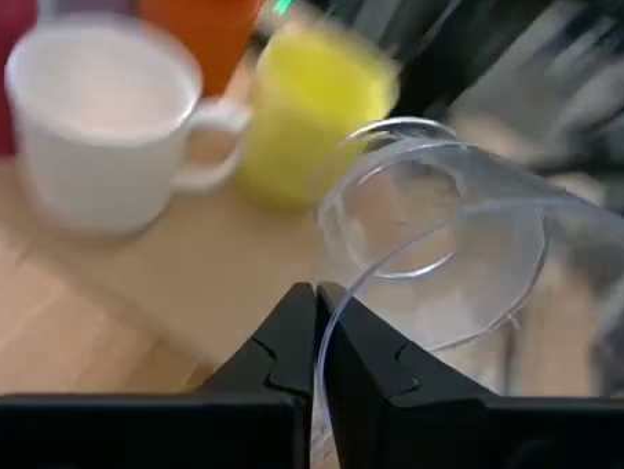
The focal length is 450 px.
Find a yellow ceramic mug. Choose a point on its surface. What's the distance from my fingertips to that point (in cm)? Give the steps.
Where the fingertips would meet: at (323, 306), depth: about 11.0 cm
Yellow ceramic mug: at (324, 93), depth: about 31.7 cm
Ahead = object depth - fingertip depth = 31.7 - 11.0 = 20.7 cm
Right of the fingertips: about 2.0 cm
Down from the fingertips: about -11.5 cm
Total distance = sqrt(ahead^2 + right^2 + down^2) = sqrt(20.7^2 + 2.0^2 + (-11.5)^2) = 23.8 cm
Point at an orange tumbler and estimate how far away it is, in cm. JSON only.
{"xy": [207, 22], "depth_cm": 26.4}
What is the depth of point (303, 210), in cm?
33.4
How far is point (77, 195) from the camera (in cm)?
22.7
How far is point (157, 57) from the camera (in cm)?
24.1
